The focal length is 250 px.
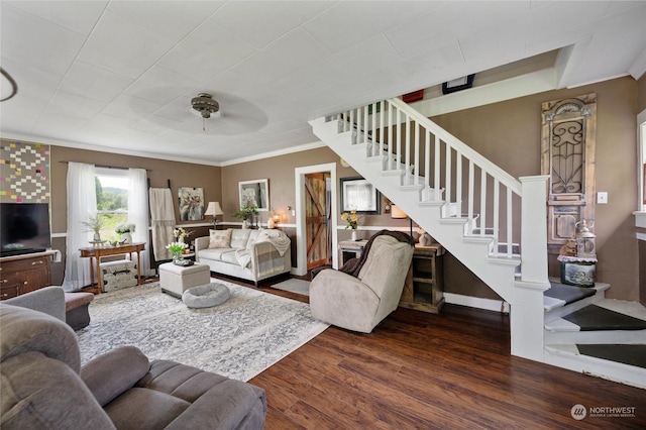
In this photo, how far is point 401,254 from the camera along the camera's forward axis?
2.65 m

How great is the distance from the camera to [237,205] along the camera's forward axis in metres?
6.40

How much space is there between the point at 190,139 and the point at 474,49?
430 cm

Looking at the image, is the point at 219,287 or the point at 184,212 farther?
the point at 184,212

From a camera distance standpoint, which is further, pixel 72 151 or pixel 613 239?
pixel 72 151

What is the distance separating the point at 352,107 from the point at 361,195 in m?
1.56

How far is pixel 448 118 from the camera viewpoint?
11.5 feet

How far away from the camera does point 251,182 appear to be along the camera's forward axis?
6.00m

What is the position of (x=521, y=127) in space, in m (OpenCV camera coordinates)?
(2.37, -1.04, 3.03)

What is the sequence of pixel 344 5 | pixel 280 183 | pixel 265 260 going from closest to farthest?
pixel 344 5
pixel 265 260
pixel 280 183

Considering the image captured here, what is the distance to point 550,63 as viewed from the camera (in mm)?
2783

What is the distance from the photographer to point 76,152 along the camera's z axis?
14.8ft

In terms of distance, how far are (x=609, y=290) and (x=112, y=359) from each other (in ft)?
13.9

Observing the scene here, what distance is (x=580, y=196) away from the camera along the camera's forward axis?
270cm

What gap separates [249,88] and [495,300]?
3847mm

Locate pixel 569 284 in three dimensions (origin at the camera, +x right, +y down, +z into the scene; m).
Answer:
(2.60, 0.73, 2.67)

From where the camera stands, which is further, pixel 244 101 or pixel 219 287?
pixel 219 287

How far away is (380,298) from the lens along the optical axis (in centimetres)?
258

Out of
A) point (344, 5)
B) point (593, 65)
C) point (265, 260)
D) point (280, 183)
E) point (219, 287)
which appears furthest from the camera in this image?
point (280, 183)

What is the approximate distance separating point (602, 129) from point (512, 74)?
3.58ft

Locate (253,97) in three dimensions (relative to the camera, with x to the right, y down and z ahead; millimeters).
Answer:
(-786, -1336, 2881)

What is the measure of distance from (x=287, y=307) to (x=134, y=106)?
10.3 ft

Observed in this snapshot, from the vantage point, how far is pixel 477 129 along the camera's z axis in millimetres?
3305
